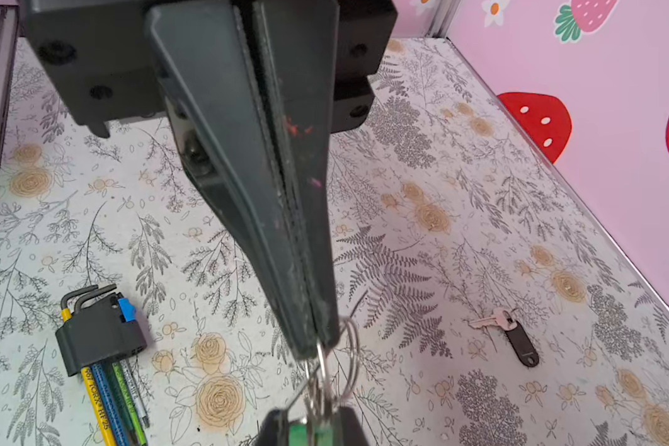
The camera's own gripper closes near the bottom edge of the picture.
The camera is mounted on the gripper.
> Say whether the arm needs to shift left or right to align with the black-tag key at (514, 339). Tell me briefly.
Going by the photo, right.
> If I'm looking through this camera, how far away is the black-tag key at (514, 339)? Tell me briefly.
About 44.0 centimetres from the camera.
